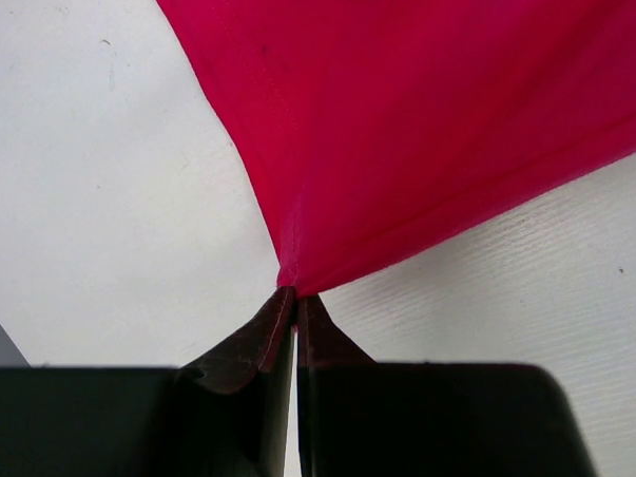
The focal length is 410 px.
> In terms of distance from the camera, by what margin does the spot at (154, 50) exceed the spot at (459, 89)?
0.030 m
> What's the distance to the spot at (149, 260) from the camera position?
0.229 m
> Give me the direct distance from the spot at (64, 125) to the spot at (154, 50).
0.069 m
